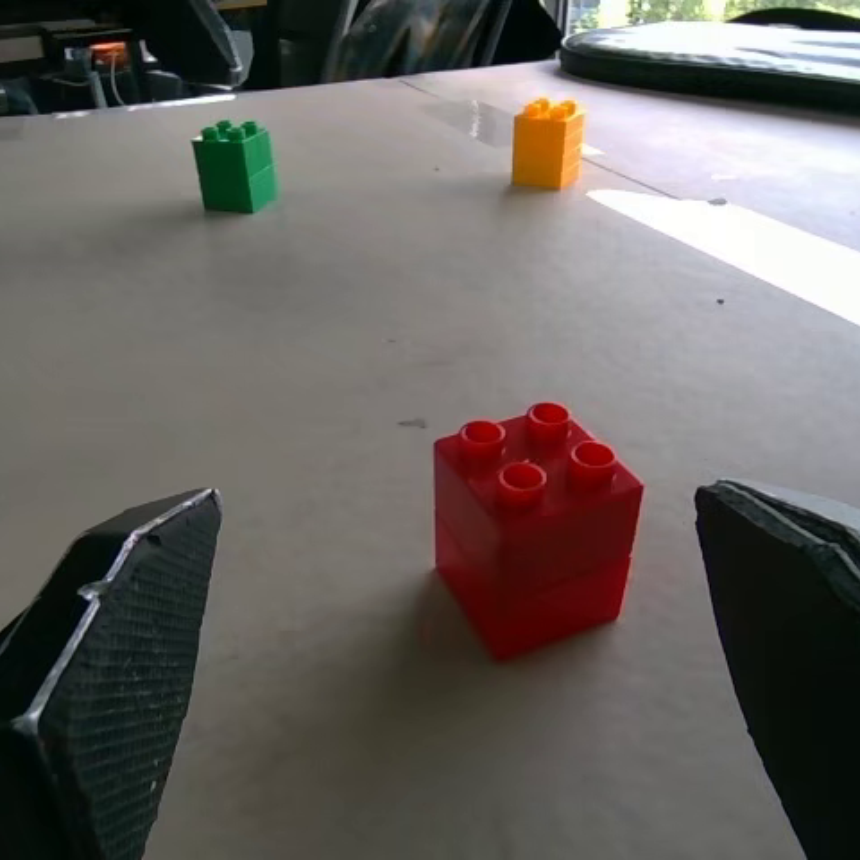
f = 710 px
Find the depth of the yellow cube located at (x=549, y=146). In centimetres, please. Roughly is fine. 38
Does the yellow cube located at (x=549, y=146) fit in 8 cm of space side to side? yes
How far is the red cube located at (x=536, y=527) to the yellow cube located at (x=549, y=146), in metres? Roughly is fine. 0.31
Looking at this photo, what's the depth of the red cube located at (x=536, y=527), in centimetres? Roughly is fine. 13
